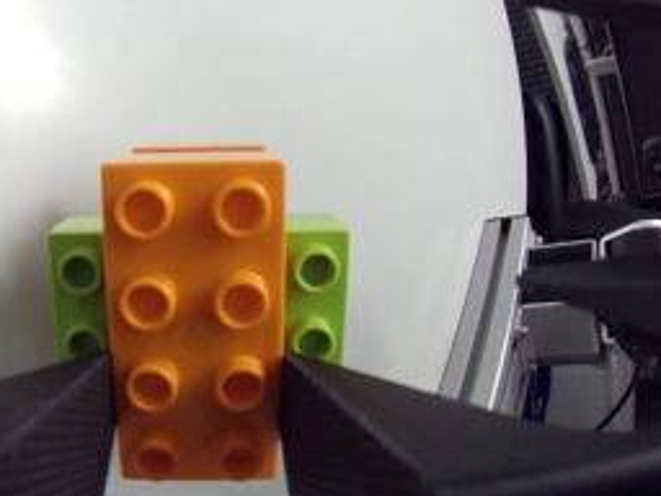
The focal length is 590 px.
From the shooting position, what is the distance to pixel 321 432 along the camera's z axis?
0.272ft

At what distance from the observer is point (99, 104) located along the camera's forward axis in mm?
162

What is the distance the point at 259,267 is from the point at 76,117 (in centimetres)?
9.0

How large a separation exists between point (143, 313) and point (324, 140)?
0.188 metres

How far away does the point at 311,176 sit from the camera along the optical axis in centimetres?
25.9

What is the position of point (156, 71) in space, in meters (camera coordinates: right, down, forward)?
(-0.057, -0.059, 0.184)

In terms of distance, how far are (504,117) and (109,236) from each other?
578 mm

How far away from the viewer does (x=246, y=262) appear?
0.100 meters

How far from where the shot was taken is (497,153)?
1.821 ft

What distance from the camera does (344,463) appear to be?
0.234 feet

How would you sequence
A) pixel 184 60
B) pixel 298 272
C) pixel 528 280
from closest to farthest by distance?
pixel 298 272 → pixel 528 280 → pixel 184 60

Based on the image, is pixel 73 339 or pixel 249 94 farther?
pixel 249 94

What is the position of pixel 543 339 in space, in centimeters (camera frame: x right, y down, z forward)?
(16.2, 6.9, 41.8)

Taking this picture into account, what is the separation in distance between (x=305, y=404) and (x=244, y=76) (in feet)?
0.543

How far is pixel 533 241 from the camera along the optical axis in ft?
1.544

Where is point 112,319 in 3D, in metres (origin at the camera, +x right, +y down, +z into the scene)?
(-0.038, 0.013, 0.098)

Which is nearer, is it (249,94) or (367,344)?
(249,94)

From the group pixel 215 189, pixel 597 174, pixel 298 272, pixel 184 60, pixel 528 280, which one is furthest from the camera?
pixel 597 174

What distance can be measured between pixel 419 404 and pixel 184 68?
6.32 inches

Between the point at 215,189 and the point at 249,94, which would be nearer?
the point at 215,189

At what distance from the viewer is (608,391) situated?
3.121m

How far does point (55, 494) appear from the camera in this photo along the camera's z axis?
0.065 metres

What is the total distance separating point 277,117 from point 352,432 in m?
0.189
